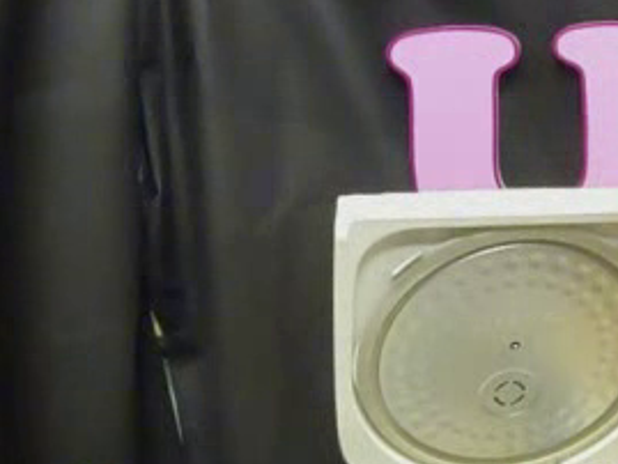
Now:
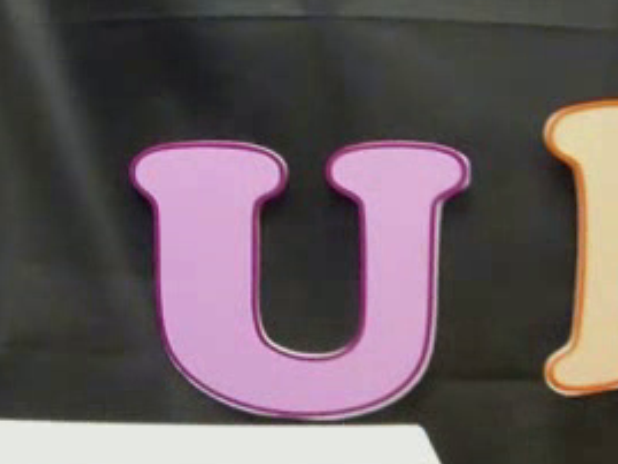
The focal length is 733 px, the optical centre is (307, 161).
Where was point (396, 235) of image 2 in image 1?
[610, 96]
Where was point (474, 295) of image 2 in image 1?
out of view
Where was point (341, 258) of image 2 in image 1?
[566, 117]
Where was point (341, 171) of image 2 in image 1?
[564, 45]
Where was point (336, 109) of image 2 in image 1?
out of view
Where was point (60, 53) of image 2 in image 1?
out of view
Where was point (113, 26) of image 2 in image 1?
out of view
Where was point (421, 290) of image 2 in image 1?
out of view
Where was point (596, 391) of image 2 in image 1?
out of view
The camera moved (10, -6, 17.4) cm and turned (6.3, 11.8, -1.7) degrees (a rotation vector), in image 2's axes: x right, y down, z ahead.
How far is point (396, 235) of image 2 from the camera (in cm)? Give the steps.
In image 1: (610, 96)
Lens distortion: too large to triangulate
Depth by eye ≈ 66.3 cm
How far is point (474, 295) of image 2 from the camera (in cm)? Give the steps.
In image 1: out of view, so can't triangulate
Depth by eye ≈ 64.8 cm
